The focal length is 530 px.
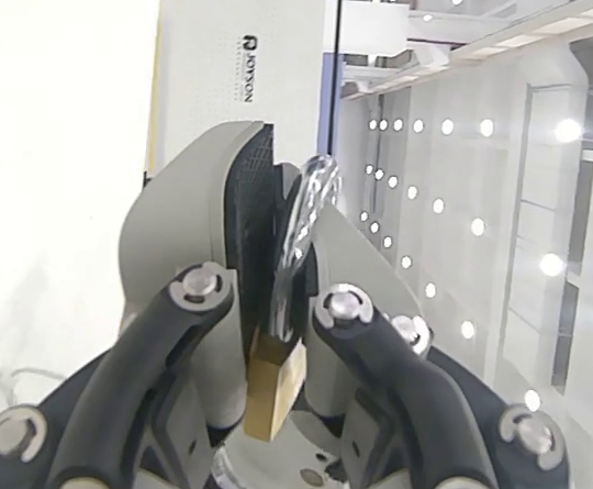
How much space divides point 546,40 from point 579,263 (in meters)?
3.249

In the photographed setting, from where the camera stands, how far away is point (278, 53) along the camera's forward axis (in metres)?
2.857

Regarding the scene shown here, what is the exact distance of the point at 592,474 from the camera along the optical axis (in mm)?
7110

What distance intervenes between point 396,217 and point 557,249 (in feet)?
11.425

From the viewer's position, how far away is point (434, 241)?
9.826m

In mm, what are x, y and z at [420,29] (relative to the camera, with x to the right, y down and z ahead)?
(2180, -3760, 8859)

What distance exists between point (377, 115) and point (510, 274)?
3.857 metres

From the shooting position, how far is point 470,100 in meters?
8.938

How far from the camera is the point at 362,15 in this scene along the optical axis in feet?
28.878

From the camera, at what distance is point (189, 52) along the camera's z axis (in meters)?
2.873

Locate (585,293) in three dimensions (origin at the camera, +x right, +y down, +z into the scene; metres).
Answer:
(3.844, 0.655, 7.107)

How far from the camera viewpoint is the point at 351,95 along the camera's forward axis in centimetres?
994.2

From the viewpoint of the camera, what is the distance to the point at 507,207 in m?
8.308

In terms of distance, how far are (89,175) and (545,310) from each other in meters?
8.383
